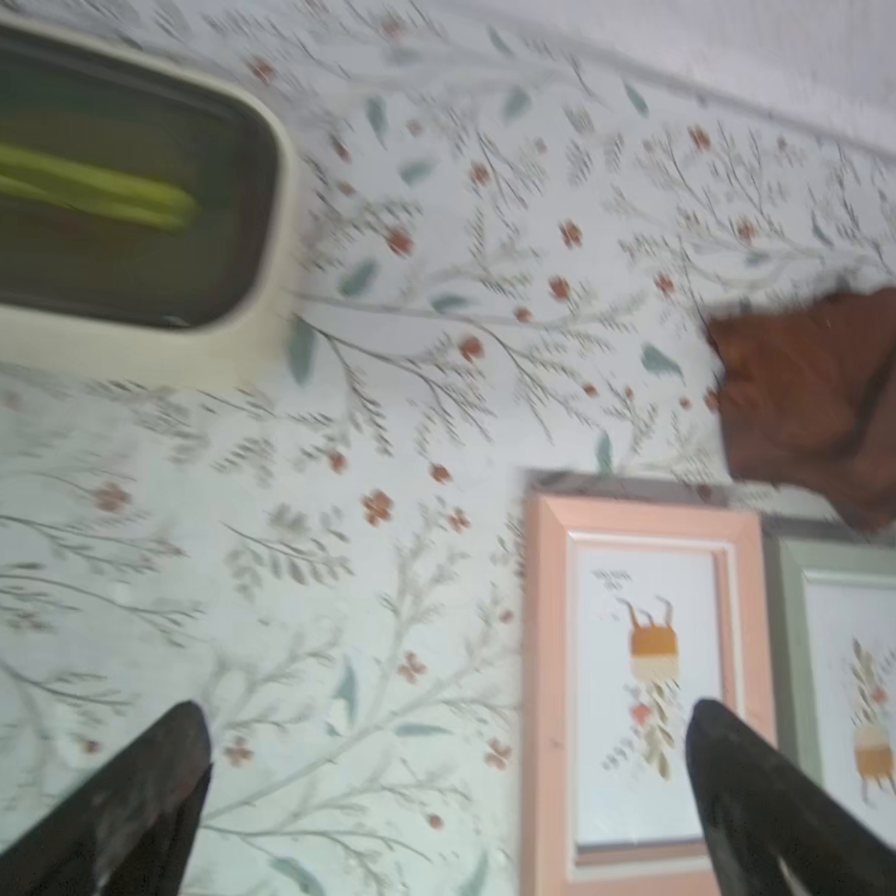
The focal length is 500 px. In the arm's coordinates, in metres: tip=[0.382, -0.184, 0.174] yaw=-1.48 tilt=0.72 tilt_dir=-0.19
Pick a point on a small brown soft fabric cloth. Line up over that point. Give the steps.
Small brown soft fabric cloth: pixel (820, 405)
Going straight down, the gripper lands at: (383, 623)
Gap right in the image ≈ 0.277 m
Gap up in the image ≈ 0.120 m
Image right, in the arm's axes = (cos(yaw), sin(yaw)) = (cos(-1.48), sin(-1.48)) = (0.091, -0.996)
Image up, in the arm's axes = (-sin(yaw), cos(yaw)) = (0.996, 0.091)
Move = gap right × image right + gap up × image up = 0.277 × (0.091, -0.996) + 0.120 × (0.996, 0.091) = (0.145, -0.265) m
Target = tip + move = (0.382, -0.184) + (0.145, -0.265) = (0.527, -0.449) m
Distance to move = √(0.145² + (-0.265)²) = 0.302 m
Lined up already (within 0.02 m)? 0.302 ≥ 0.02, so no
